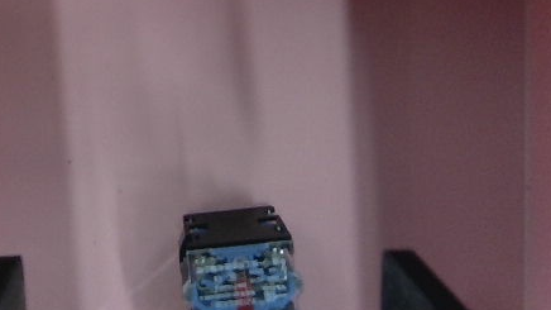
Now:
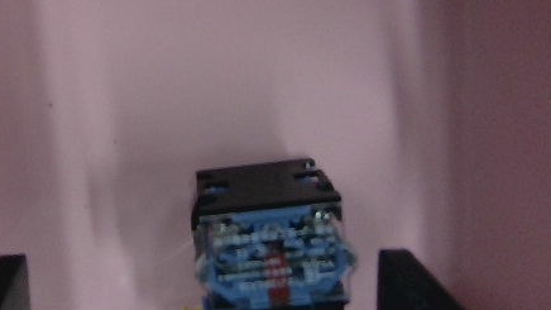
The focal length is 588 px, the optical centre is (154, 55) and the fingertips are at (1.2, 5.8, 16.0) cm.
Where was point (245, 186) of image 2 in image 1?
[221, 227]
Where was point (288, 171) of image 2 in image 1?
[254, 216]
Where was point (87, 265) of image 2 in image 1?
[94, 291]
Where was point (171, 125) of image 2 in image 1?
[164, 180]
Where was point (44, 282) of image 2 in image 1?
[59, 305]
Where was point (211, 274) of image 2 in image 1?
[194, 295]
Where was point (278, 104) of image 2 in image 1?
[246, 165]
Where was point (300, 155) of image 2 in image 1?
[263, 203]
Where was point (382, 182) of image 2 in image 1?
[324, 227]
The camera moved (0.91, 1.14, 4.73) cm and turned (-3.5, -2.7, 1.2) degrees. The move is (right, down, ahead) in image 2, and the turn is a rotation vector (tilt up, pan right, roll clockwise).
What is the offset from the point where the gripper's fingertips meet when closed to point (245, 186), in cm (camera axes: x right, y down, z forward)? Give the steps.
In image 1: (221, 227)
Lens distortion: small
Without the rotation = (221, 227) rotated by (3.5, 2.7, -1.2) degrees = (251, 188)
Disparity in x = 251 - 245 = 6 px, too small to triangulate
Depth by eye ~ 14.5 cm
Right of the camera = (x - centre x) * depth / focal length = (245 - 154) * 14.5 / 588 = 2.2 cm
Down from the camera = (y - centre y) * depth / focal length = (186 - 55) * 14.5 / 588 = 3.2 cm
Offset = (right, down, depth) - fingertips = (2.2, 3.2, 14.5) - (1.2, 5.8, 16.0) = (1.0, -2.6, -1.5) cm
Between the fingers? no
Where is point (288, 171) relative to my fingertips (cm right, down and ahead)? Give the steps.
In image 1: (254, 216)
Lens distortion: small
Without the rotation = (254, 216) rotated by (3.5, 2.7, -1.2) degrees = (284, 177)
Disparity in y = 177 - 171 = 6 px, too small to triangulate
Depth by eye ~ 15.0 cm
Right of the camera = (x - centre x) * depth / focal length = (288 - 154) * 15.0 / 588 = 3.4 cm
Down from the camera = (y - centre y) * depth / focal length = (171 - 55) * 15.0 / 588 = 3.0 cm
Offset = (right, down, depth) - fingertips = (3.4, 3.0, 15.0) - (1.2, 5.8, 16.0) = (2.2, -2.8, -1.0) cm
Between the fingers? no
